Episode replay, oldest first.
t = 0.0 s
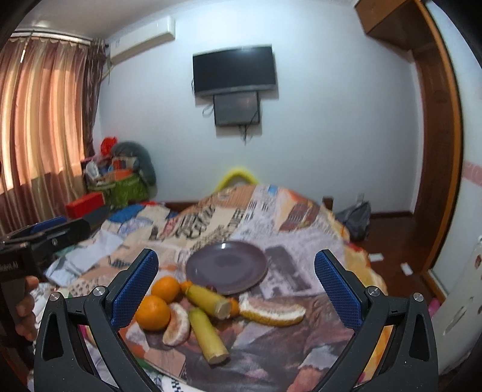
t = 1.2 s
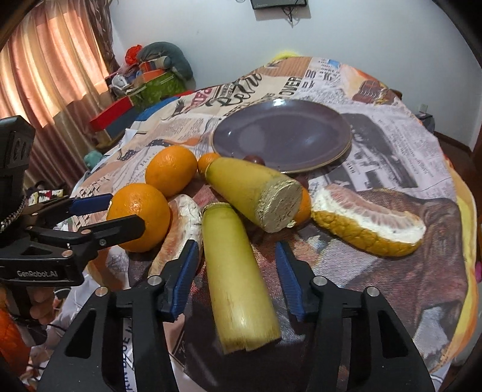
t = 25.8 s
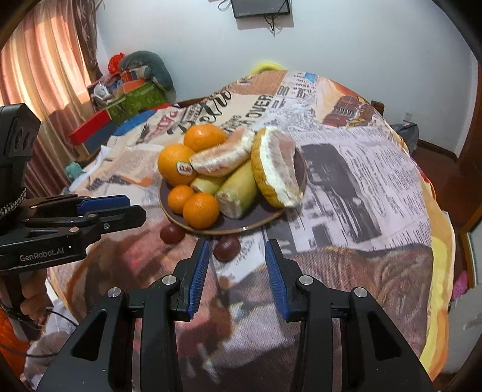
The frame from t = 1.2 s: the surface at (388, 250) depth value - 4 in
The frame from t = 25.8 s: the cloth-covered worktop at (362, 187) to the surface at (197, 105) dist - 18 in
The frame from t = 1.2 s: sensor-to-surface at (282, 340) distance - 4 in
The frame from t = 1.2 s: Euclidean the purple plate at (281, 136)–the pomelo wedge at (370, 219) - 7 in
